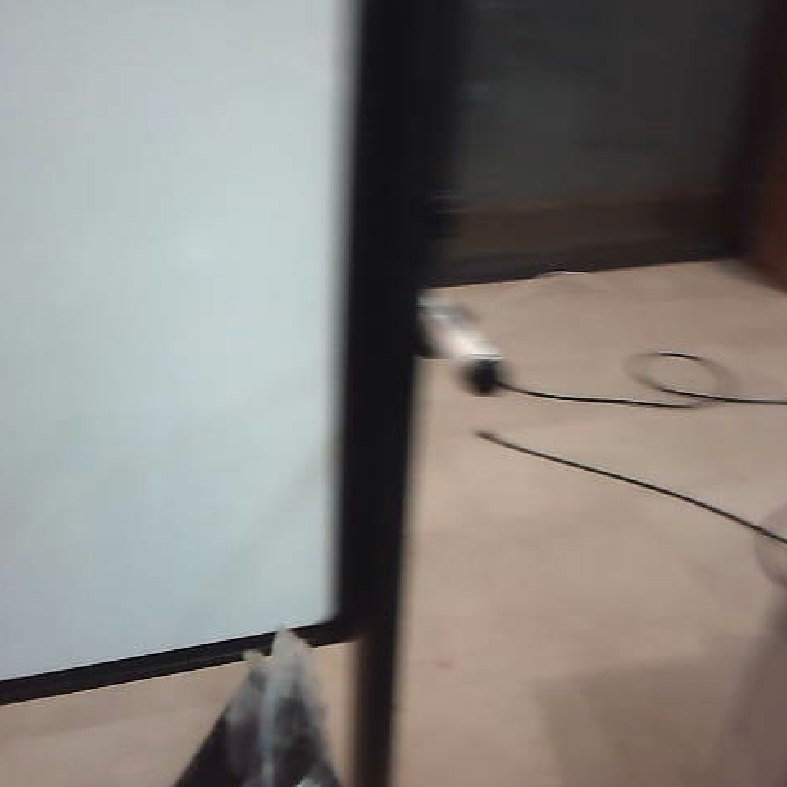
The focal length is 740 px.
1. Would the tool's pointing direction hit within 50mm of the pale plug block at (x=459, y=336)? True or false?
False
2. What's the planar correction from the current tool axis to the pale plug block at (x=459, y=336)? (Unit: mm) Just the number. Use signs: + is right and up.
[52, -54]
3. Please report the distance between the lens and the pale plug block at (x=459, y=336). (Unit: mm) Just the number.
296
